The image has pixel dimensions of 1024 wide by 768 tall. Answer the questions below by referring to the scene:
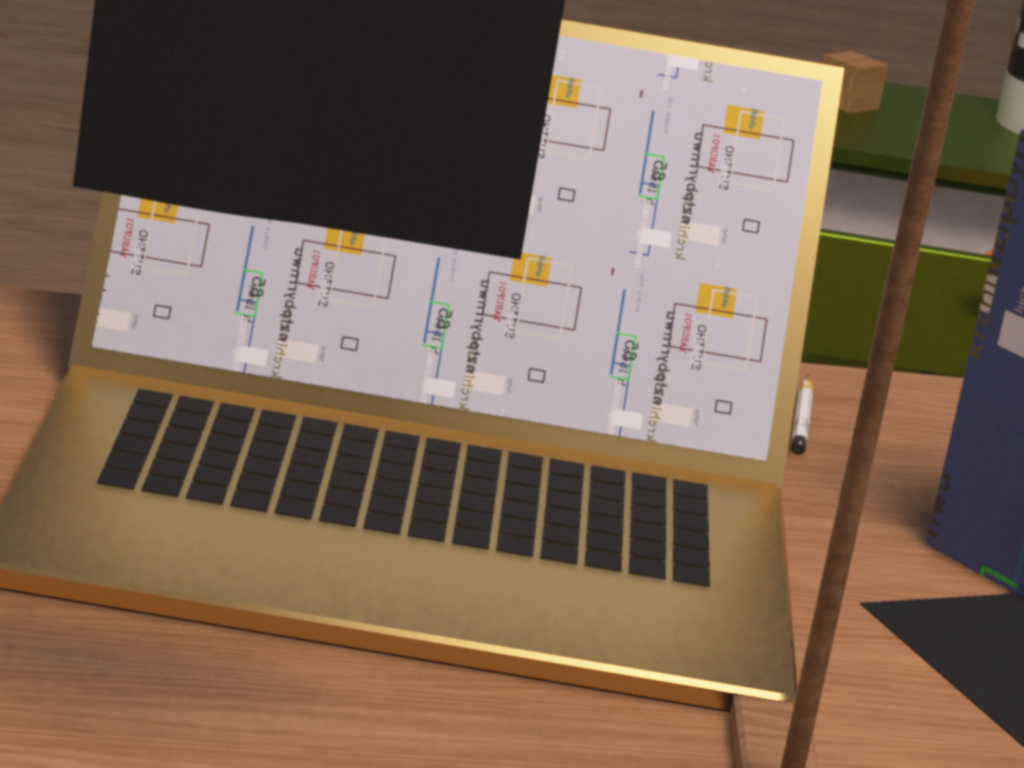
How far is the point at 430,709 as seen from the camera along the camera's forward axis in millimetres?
1217

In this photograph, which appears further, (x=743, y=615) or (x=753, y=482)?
(x=753, y=482)

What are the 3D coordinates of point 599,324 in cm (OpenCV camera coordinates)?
(4.1, -2.8, 146.8)

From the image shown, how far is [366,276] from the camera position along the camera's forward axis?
1.468m

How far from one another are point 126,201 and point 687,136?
26.5cm

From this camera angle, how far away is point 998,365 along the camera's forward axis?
1.402 meters

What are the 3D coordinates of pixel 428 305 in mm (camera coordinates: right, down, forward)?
(-39, -36, 1466)

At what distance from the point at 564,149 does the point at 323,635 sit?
0.329 meters

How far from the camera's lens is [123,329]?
1.457 meters

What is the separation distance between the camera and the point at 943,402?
1.631m

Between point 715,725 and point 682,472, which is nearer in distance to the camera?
point 715,725

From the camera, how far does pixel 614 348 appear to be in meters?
1.466

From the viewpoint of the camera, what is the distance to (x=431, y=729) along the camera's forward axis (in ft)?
3.944

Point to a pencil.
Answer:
(802, 417)

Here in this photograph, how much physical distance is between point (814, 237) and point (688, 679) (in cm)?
30.4

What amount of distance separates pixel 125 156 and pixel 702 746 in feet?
1.098

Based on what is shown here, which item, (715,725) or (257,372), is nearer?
(715,725)

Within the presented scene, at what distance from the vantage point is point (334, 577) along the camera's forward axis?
1.286 metres
